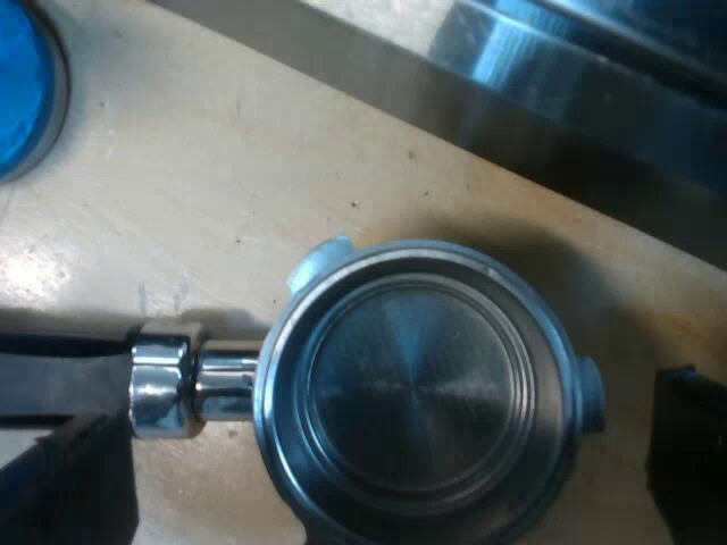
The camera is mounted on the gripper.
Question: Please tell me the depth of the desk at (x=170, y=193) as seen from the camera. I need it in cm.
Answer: 17.0cm

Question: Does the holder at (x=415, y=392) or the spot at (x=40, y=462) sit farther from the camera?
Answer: the holder at (x=415, y=392)

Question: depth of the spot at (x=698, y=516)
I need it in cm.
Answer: 8.9cm

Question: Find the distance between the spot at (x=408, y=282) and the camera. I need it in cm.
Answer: 13.9cm

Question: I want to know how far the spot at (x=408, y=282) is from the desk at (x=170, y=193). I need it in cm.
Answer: 6.8cm

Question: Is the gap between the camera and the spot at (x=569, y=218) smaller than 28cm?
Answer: yes

